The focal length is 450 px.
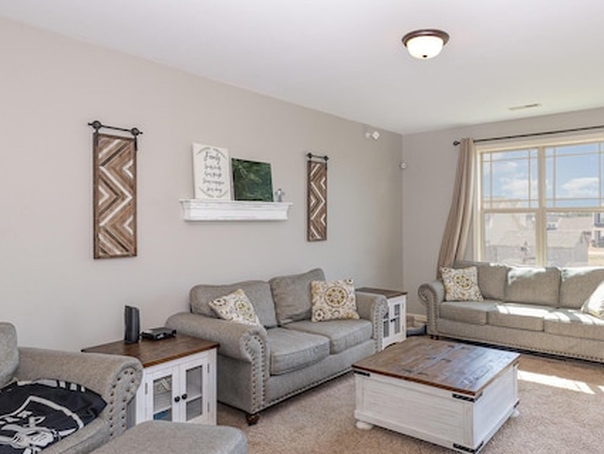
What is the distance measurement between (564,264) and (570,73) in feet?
7.71

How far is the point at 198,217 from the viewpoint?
3778 millimetres

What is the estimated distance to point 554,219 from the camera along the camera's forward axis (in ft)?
16.3

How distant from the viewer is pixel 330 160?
198 inches

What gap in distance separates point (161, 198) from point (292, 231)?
143 centimetres

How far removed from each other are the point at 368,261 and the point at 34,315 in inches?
141

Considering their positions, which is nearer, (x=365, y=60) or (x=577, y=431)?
(x=577, y=431)

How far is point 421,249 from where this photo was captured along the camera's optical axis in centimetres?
602

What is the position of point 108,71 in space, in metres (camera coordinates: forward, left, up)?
(3.35, 1.31, 1.07)

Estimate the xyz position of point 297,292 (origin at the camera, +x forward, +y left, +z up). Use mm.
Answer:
(4194, 22, -603)

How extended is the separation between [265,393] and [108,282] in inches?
52.4

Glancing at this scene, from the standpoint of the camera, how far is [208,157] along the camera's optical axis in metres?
3.90

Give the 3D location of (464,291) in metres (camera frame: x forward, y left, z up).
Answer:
(4.98, -1.87, -0.74)

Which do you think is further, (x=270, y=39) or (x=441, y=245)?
(x=441, y=245)

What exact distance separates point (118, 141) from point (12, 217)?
82 cm

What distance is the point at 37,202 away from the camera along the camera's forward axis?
3.04 meters

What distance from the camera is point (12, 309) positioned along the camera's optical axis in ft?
9.60

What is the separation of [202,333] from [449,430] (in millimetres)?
1754

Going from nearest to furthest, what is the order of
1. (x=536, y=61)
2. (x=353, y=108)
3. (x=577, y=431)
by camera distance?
1. (x=577, y=431)
2. (x=536, y=61)
3. (x=353, y=108)

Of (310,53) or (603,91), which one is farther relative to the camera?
(603,91)

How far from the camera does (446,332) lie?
15.8 ft

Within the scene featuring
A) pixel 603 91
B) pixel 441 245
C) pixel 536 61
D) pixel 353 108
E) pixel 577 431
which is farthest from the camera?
pixel 441 245

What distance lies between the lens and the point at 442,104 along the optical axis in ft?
14.9
